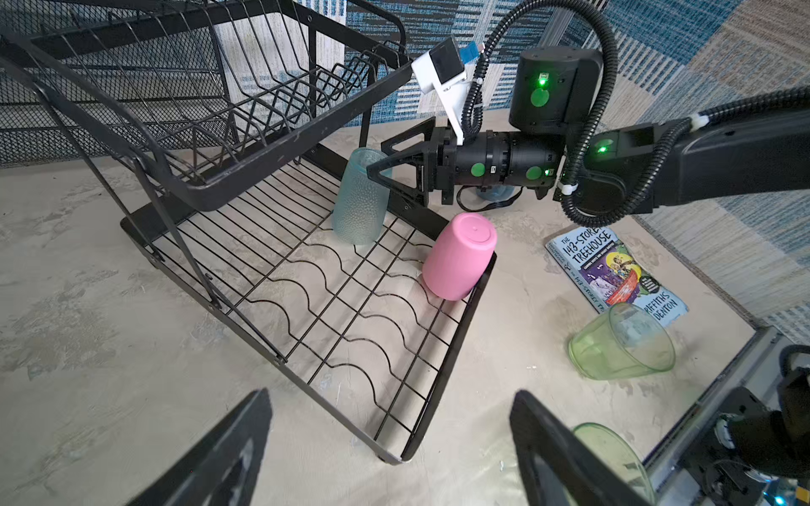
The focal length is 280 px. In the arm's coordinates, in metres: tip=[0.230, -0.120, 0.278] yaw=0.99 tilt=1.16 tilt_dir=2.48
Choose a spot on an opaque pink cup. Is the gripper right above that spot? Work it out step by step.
Opaque pink cup: pixel (457, 262)
Going straight down, the gripper lands at: (346, 465)
Offset right in the picture: about 0.113 m
Offset up in the picture: about 0.185 m
Picture right, in the arm's axes = (cos(yaw), sin(yaw)) = (cos(0.99), sin(0.99)) = (0.549, 0.836)
Picture up, in the arm's axes = (-sin(yaw), cos(yaw)) = (-0.836, 0.549)
Move = offset right * picture right + offset up * picture up = 0.113 * (0.549, 0.836) + 0.185 * (-0.836, 0.549) = (-0.093, 0.196) m
New position = tip + move = (0.230, -0.120) + (-0.093, 0.196) = (0.137, 0.076) m
Distance to move = sqrt((-0.093)^2 + 0.196^2) = 0.217 m
Lined up (within 0.02 m)? 0.217 >= 0.02, so no
